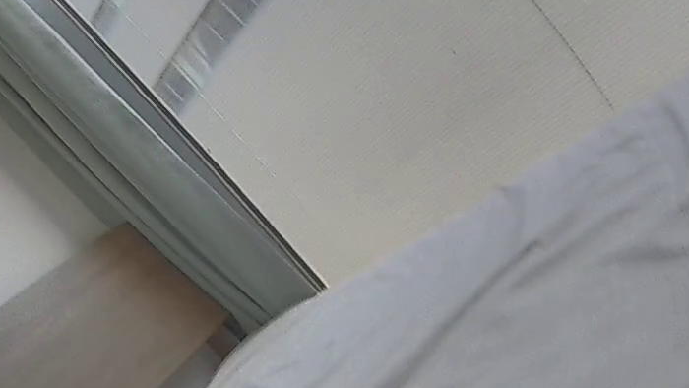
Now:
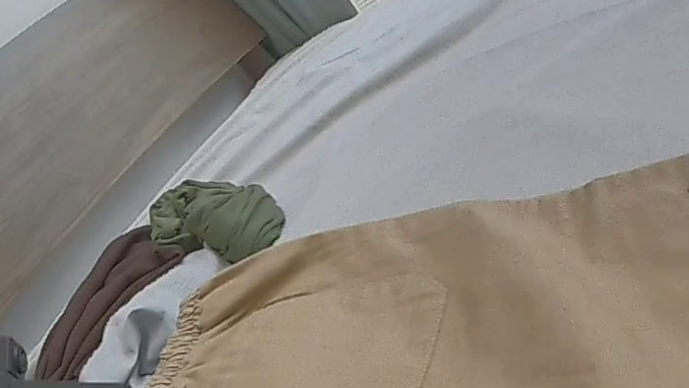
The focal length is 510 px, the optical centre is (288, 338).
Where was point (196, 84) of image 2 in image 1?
[151, 377]
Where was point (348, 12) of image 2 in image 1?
[310, 291]
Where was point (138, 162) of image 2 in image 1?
out of view
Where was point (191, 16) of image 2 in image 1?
[148, 303]
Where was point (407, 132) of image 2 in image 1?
out of view
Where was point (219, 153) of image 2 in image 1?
out of view
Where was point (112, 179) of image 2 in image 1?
out of view
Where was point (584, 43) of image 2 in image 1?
out of view
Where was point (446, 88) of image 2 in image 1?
out of view
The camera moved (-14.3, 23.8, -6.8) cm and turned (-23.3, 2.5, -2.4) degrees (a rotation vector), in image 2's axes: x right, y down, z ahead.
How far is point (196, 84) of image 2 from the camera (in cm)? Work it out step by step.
In image 1: (151, 377)
Lens distortion: too large to triangulate
Depth by eye: about 118.6 cm
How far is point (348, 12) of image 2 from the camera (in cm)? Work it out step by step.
In image 1: (310, 291)
Lens distortion: too large to triangulate
Depth by eye: about 117.5 cm
